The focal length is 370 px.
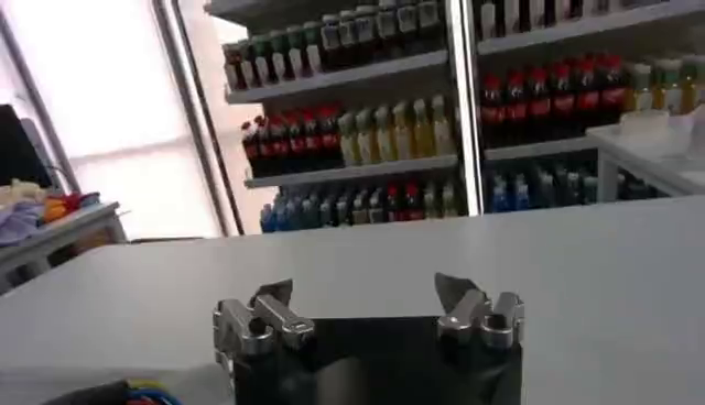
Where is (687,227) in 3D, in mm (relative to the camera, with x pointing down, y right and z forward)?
(23, 427, 465)

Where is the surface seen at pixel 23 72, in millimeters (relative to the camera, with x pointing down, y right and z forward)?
(-947, -2295, 2493)

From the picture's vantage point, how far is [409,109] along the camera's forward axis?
136.0cm

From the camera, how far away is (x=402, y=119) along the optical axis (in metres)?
1.343

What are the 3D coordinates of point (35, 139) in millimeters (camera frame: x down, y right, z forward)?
(-508, -2322, 2610)

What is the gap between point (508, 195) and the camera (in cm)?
134.4

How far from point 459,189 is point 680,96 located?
2.364 ft

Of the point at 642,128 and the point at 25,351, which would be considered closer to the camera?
the point at 25,351

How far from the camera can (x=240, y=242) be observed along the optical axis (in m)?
0.706

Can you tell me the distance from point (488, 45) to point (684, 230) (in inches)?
35.48

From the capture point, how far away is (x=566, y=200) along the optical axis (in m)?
1.274

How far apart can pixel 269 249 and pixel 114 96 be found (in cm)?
242.0

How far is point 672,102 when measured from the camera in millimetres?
1117

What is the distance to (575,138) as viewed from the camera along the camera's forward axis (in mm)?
1191

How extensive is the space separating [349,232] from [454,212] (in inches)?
32.85

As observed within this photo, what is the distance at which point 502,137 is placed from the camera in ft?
4.204

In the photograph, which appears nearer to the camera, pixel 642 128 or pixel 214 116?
pixel 642 128

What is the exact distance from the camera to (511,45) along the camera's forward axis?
1175mm

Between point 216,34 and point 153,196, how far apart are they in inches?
48.76

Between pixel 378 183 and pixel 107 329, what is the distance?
1.258 metres

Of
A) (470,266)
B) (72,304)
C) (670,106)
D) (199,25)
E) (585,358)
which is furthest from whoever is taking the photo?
(199,25)

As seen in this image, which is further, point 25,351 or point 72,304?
point 72,304

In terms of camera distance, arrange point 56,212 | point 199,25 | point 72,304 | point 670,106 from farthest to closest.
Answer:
1. point 199,25
2. point 56,212
3. point 670,106
4. point 72,304
